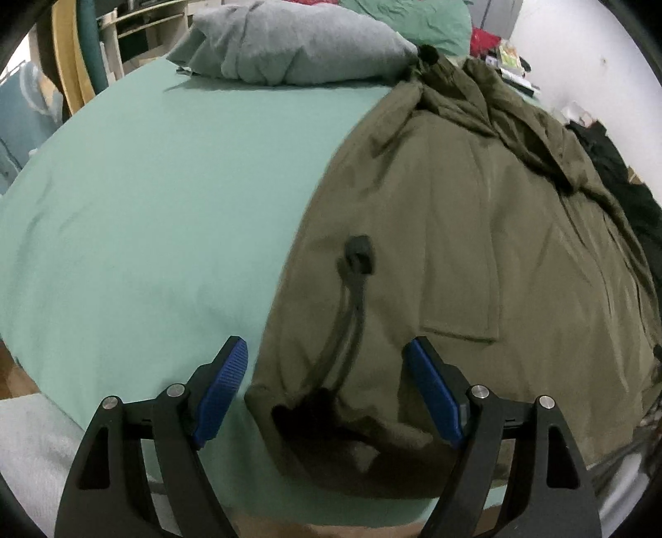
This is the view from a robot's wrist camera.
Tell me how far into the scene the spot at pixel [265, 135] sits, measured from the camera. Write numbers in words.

Twenty centimetres.

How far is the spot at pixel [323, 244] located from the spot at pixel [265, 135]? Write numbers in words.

Fourteen centimetres.

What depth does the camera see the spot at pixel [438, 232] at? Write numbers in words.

Fourteen centimetres.

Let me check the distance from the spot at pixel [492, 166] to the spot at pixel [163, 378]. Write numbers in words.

Thirty-one centimetres.

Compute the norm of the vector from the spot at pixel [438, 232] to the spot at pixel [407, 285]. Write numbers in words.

Five centimetres.

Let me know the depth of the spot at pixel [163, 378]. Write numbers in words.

Ten centimetres.

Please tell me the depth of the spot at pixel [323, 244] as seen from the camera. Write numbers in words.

Thirteen centimetres.

